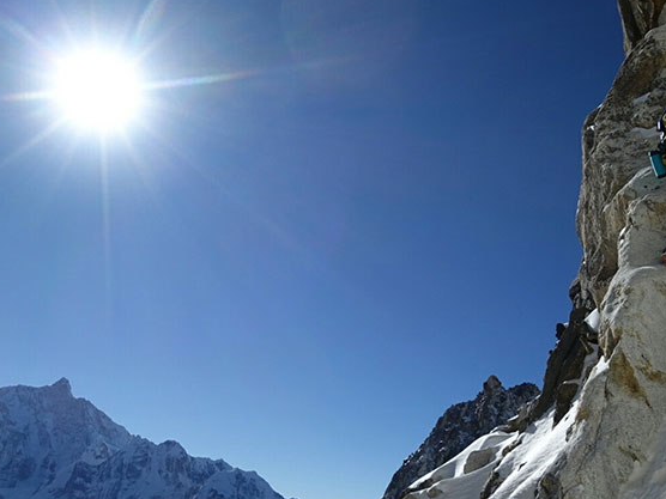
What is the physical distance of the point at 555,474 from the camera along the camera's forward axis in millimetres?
10101

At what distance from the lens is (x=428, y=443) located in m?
69.3

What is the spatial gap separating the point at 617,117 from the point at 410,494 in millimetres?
13713

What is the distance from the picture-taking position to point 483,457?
24.1 metres

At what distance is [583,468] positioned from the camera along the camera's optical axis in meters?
9.38

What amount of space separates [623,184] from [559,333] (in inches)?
539

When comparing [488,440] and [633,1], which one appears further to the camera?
[488,440]

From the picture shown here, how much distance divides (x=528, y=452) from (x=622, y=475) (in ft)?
28.8

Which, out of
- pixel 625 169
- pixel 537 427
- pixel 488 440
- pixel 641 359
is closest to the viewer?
pixel 641 359

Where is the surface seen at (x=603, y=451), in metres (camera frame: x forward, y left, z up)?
(9.29, -3.74, -2.82)

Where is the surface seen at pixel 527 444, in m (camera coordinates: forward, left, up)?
(18.84, -5.51, -5.55)

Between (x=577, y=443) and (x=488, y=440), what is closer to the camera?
(x=577, y=443)

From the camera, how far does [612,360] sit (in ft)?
32.5

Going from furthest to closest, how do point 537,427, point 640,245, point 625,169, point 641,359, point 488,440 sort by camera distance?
point 488,440, point 537,427, point 625,169, point 640,245, point 641,359

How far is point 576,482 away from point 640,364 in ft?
6.22

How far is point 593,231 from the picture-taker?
1754 cm

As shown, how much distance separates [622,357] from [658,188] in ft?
13.1

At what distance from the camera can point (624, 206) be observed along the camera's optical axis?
13.9 m

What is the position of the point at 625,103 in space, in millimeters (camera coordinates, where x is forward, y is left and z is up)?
(16272, -6928, 3435)

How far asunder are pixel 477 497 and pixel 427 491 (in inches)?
85.1

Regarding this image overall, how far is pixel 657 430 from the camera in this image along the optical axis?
9.06 m

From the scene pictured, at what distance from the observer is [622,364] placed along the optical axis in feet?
32.2

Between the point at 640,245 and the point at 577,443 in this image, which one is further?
the point at 640,245
